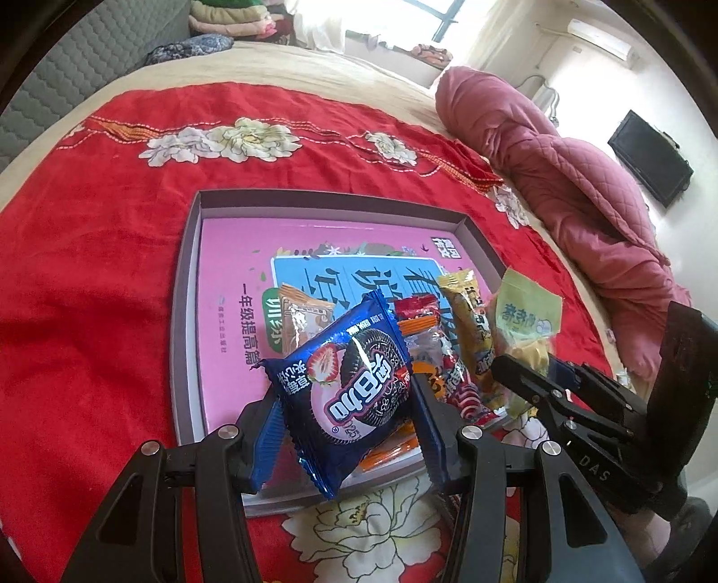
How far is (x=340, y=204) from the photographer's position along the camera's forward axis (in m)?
0.251

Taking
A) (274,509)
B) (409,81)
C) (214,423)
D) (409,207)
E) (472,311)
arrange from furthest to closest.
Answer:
1. (409,81)
2. (409,207)
3. (472,311)
4. (214,423)
5. (274,509)

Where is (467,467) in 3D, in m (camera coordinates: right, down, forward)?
(0.034, 0.047, 0.067)

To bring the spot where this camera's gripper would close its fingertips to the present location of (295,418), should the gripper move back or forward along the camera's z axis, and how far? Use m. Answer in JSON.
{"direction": "back", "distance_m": 0.031}

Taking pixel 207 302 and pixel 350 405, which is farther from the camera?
pixel 207 302

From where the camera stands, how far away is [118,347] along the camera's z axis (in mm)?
126

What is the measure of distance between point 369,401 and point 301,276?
0.433ft

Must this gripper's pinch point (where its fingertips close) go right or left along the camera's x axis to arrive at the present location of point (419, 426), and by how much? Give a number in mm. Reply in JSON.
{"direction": "right", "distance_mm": 25}

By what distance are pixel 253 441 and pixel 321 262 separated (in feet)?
0.559

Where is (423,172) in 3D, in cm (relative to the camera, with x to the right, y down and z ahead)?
(11.4, -22.0, 40.3)

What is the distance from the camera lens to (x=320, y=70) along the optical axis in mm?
691

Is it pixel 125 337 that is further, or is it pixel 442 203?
pixel 442 203

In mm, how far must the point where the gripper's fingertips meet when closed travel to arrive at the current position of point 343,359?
29

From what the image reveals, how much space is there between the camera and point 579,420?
0.330 ft

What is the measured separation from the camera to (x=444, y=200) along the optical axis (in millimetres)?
367

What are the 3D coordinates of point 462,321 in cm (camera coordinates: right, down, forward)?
(8.2, 1.1, 19.6)

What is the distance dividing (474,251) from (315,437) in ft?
0.942

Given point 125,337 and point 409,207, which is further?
point 409,207

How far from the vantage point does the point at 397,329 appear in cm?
12.1

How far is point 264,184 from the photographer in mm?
259

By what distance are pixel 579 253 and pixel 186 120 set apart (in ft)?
2.688

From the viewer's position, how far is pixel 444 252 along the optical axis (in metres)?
0.297

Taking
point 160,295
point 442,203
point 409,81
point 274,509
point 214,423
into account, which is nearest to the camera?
point 274,509

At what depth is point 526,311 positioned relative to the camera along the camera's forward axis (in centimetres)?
16.9

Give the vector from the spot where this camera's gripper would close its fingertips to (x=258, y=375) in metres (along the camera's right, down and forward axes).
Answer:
(-0.057, 0.006, 0.025)

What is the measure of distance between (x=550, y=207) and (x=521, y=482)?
74.0 centimetres

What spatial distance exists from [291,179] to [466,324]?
0.228 m
